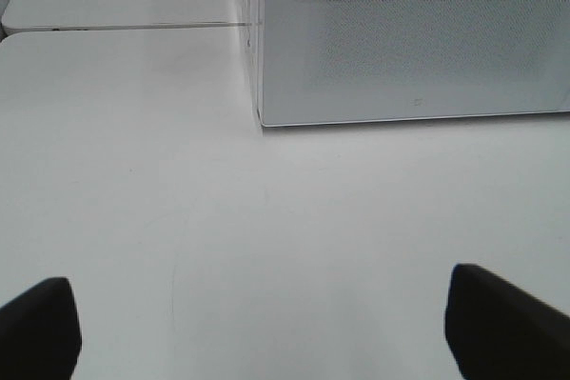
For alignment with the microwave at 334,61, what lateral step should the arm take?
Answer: Right by 7.9 cm
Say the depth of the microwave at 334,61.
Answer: 48.5 cm
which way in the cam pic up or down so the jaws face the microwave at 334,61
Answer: Up
